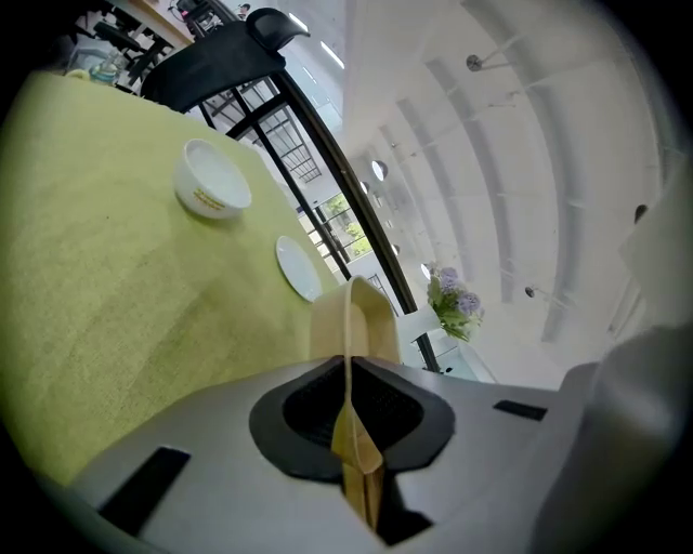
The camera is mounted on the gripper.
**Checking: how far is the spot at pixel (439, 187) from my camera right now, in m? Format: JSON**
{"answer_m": 3.462}

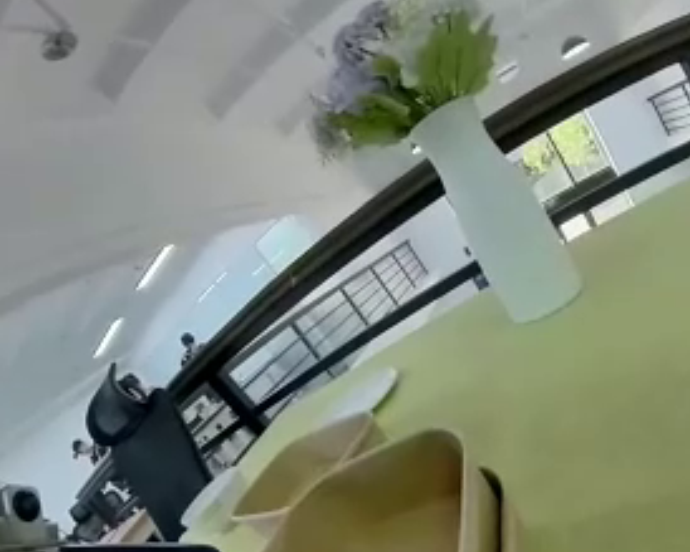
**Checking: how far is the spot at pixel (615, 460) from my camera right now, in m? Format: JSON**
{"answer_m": 0.142}

